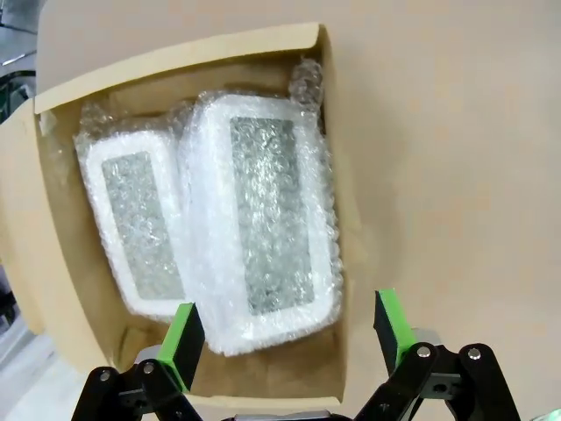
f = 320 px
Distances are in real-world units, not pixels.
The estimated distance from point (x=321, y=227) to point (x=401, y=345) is 8.7 cm.
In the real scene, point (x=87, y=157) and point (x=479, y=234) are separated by 31.4 cm, point to point.
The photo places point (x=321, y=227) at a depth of 17.5 cm.
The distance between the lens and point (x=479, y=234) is 24.1 cm.
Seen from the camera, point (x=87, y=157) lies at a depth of 18.6 cm.
